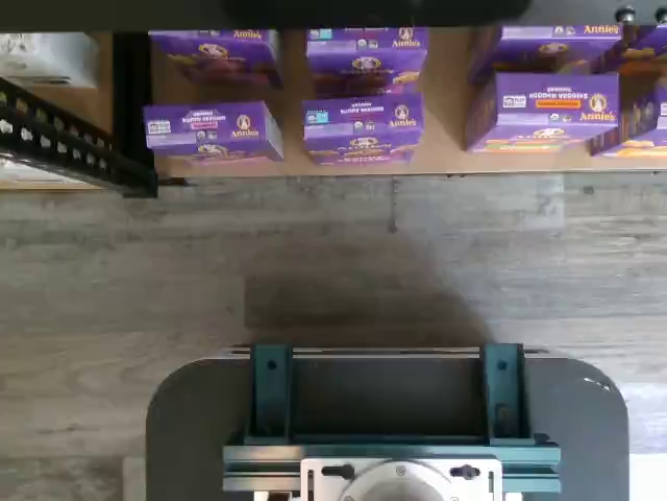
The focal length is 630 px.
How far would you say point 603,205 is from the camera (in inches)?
39.28

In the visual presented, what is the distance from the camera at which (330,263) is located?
1.013 meters

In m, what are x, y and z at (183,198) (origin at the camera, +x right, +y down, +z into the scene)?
(-0.257, -0.102, 1.021)

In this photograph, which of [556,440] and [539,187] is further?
[539,187]

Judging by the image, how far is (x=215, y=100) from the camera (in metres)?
0.938

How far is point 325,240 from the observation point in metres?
1.013

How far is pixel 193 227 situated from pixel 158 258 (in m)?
0.076

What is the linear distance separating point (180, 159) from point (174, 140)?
22.1cm

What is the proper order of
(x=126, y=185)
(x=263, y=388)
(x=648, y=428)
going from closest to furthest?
(x=263, y=388) → (x=126, y=185) → (x=648, y=428)

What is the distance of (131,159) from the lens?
0.888 m

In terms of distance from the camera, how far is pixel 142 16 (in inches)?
12.51

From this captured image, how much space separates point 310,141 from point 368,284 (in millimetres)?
328

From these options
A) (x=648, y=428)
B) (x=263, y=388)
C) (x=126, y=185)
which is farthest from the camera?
(x=648, y=428)

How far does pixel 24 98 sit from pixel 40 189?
1.486 ft

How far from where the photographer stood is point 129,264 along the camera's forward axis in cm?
102.4

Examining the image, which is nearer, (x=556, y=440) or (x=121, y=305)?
(x=556, y=440)

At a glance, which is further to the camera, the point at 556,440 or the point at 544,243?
the point at 544,243

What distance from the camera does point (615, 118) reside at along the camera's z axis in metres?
0.717

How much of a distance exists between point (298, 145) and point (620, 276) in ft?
1.784

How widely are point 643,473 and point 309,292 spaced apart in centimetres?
59.8

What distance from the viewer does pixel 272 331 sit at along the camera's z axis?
1016mm

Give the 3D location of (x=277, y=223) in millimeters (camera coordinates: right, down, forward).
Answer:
(-105, -62, 1016)

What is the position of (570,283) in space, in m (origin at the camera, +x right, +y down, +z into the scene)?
(0.361, 0.034, 0.999)
